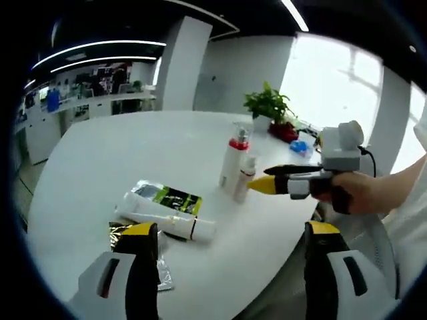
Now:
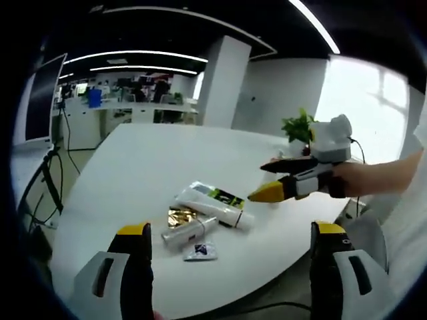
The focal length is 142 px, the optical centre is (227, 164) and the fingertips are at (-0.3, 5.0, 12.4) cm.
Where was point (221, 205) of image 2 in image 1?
[169, 212]
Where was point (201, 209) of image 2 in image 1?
[145, 221]
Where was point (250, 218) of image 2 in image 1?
[208, 226]
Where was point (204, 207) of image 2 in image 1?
[148, 218]
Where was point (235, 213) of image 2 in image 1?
[187, 221]
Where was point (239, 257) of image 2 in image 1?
[202, 282]
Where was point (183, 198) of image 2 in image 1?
[123, 209]
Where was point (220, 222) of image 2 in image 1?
[170, 235]
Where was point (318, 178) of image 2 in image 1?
[310, 181]
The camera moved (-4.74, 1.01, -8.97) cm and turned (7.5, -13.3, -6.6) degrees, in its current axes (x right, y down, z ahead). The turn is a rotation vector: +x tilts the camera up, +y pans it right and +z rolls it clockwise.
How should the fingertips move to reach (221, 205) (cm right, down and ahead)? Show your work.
Same point in image 1: (169, 212)
Lens distortion: too large to triangulate
Depth by eye ~ 31.5 cm
Right of the camera ~ -1.2 cm
Down from the camera ~ 9.5 cm
Offset = (right, down, depth) - fingertips = (-1.2, 9.5, 31.5) - (-0.3, 5.0, 12.4) = (-0.9, 4.5, 19.1) cm
If I closed now, would that point be between the fingertips? no
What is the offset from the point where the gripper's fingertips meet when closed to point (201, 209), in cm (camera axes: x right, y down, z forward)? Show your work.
Same point in image 1: (145, 221)
Lens distortion: too large to triangulate
Depth by eye ~ 30.2 cm
Right of the camera ~ -5.8 cm
Down from the camera ~ 10.1 cm
Offset = (right, down, depth) - fingertips = (-5.8, 10.1, 30.2) - (-0.3, 5.0, 12.4) = (-5.5, 5.1, 17.8) cm
If I closed now, would that point be between the fingertips? no
